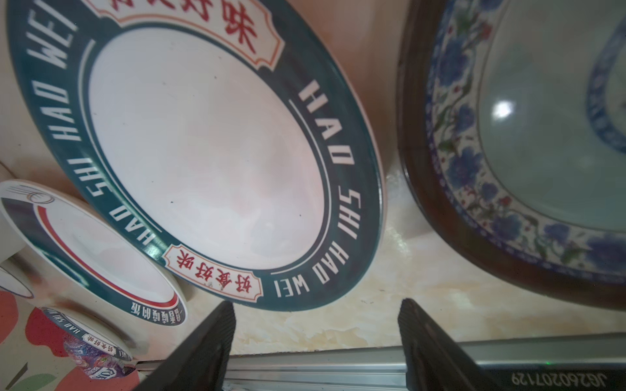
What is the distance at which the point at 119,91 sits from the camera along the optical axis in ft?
0.346

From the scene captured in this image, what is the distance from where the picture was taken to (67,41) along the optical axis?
3.60 inches

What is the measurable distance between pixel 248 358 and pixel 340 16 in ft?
1.193

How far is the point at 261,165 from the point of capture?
11.1 centimetres

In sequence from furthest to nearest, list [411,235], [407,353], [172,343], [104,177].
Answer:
[172,343] > [104,177] > [411,235] > [407,353]

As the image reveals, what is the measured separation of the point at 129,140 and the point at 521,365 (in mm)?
266

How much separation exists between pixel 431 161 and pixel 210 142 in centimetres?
10.1

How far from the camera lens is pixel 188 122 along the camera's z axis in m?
0.109

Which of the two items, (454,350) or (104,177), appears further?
(104,177)

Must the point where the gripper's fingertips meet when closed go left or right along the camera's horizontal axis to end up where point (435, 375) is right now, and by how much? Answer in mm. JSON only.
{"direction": "right", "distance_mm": 38}

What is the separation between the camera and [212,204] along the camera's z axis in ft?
0.457

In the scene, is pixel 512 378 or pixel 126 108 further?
pixel 512 378

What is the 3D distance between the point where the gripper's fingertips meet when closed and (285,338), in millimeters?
163

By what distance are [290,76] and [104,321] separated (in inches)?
22.97

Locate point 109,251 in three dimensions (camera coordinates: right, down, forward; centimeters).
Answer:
(-21.1, 6.1, 22.2)

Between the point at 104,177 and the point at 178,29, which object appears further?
the point at 104,177

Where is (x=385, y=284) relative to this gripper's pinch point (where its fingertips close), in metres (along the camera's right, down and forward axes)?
(0.044, 0.007, 0.043)

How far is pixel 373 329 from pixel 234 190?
0.142 metres

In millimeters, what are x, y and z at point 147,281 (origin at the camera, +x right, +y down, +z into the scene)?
(-183, 96, 237)

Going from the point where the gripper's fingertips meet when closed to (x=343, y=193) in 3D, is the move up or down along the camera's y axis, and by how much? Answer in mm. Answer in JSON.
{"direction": "up", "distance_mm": 48}

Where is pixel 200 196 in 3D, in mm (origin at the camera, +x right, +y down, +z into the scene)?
(-73, 5, 138)

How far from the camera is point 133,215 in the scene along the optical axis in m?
0.151

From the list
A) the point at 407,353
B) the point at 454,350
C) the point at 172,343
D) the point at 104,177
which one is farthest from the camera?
the point at 172,343

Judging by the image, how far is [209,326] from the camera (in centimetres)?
7.5

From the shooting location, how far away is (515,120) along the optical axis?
0.068m

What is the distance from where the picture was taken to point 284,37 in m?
0.067

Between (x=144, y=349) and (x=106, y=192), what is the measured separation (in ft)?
1.591
